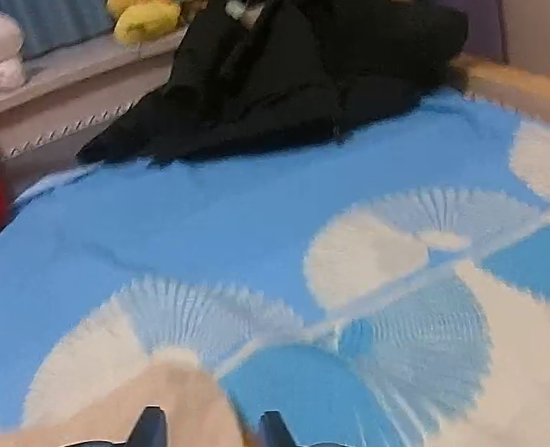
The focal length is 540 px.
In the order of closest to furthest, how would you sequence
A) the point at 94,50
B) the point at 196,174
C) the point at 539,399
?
the point at 539,399
the point at 196,174
the point at 94,50

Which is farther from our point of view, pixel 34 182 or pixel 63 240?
pixel 34 182

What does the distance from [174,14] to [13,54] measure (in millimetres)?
421

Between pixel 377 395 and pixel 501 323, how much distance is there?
12.8 cm

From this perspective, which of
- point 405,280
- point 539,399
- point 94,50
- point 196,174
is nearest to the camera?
point 539,399

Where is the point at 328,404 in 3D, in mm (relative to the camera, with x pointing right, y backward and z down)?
(41, -390, 133)

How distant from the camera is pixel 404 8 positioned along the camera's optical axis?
2.785 feet

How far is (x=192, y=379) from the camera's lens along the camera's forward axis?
0.384 m

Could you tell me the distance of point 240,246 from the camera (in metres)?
0.620

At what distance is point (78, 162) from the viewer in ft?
3.318

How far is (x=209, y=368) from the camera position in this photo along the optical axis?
1.475ft

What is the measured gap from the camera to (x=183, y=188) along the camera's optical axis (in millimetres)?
803

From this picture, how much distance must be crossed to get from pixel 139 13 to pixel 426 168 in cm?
88.1

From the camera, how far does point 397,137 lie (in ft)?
2.622

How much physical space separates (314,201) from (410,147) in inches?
7.23

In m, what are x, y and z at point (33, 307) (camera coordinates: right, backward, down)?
(-0.286, -0.597, 0.095)

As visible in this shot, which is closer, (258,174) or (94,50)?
(258,174)

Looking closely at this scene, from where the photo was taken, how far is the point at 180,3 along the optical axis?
1.319 metres

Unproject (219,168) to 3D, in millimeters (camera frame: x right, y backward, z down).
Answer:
(-83, -831, -84)

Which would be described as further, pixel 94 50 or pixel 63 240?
pixel 94 50

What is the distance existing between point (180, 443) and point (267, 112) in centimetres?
61.0

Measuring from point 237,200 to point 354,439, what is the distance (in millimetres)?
422

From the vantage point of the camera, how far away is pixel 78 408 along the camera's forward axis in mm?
439
